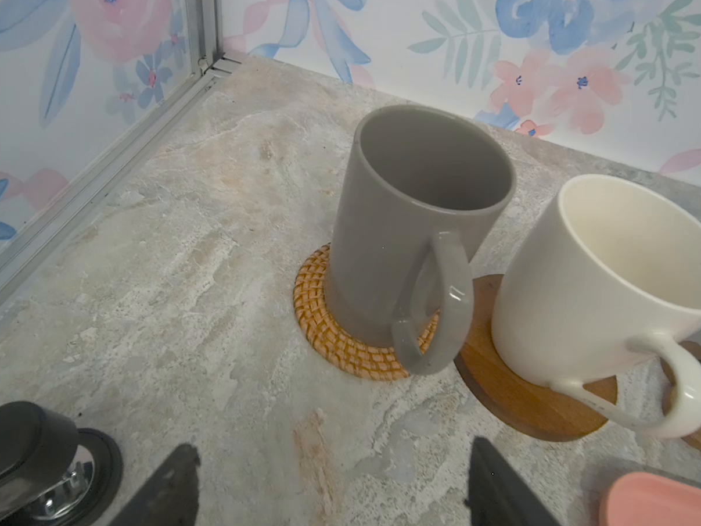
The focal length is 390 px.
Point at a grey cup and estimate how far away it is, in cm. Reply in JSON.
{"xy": [426, 141], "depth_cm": 21.6}
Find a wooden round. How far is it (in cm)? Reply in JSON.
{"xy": [542, 412], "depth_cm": 22.7}
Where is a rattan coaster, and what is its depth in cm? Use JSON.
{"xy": [368, 362], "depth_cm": 23.5}
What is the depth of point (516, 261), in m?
0.216
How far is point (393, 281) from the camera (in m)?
0.190
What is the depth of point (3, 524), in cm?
15.9
